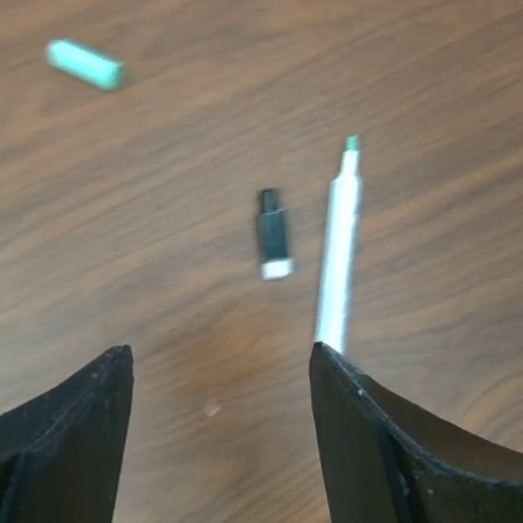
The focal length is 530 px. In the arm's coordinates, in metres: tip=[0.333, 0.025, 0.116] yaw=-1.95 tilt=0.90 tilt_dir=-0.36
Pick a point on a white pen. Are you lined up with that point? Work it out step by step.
White pen: pixel (345, 191)
Going straight down, the gripper lands at: (226, 336)
Offset right in the picture ≈ 0.056 m
Offset up in the picture ≈ 0.068 m
Picture right, in the arm's axes = (cos(yaw), sin(yaw)) = (cos(-1.95), sin(-1.95)) = (-0.370, -0.929)
Picture up, in the arm's axes = (-sin(yaw), cos(yaw)) = (0.929, -0.370)
Move = offset right * picture right + offset up * picture up = 0.056 * (-0.370, -0.929) + 0.068 * (0.929, -0.370) = (0.042, -0.077) m
New position = tip + move = (0.333, 0.025) + (0.042, -0.077) = (0.375, -0.052) m
Distance to move = sqrt(0.042^2 + (-0.077)^2) = 0.088 m
Lined up (within 0.02 m)? 0.088 >= 0.02, so no
